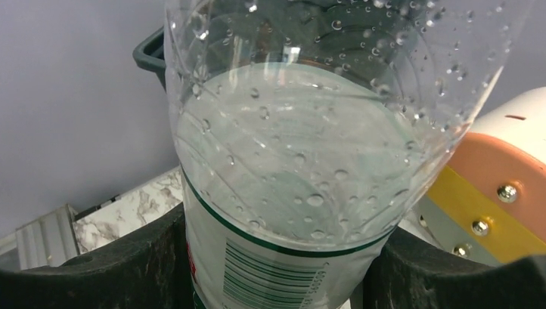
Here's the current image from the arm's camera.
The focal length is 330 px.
Which object, the surface at (136,214) or the surface at (327,294), has more distance to the camera?
A) the surface at (327,294)
B) the surface at (136,214)
B)
Which one is deeper in the image, the surface at (147,149) or the surface at (538,119)?
A) the surface at (147,149)
B) the surface at (538,119)
A)
What's nearer the camera in this picture, the surface at (132,235) or the surface at (274,292)?
A) the surface at (132,235)
B) the surface at (274,292)
B)
For this image, determine the depth of the surface at (140,263).
A) 290 millimetres
B) 40 millimetres
C) 77 millimetres
D) 149 millimetres
C)
Not the pixel distance, the real one: how far is the surface at (327,294) from the surface at (147,149)?
A) 683 millimetres
B) 457 millimetres
A)
